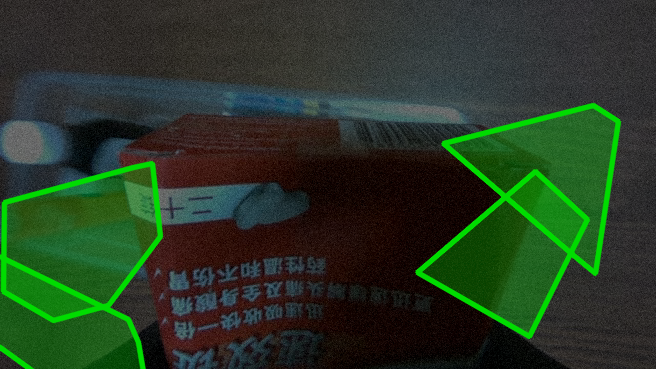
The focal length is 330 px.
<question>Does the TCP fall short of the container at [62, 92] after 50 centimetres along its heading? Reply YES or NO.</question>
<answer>NO</answer>
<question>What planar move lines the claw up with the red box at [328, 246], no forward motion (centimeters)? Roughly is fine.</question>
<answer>0 centimetres to the right; 4 centimetres up</answer>
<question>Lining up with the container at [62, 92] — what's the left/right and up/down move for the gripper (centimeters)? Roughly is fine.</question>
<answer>29 centimetres to the left; 1 centimetre up</answer>
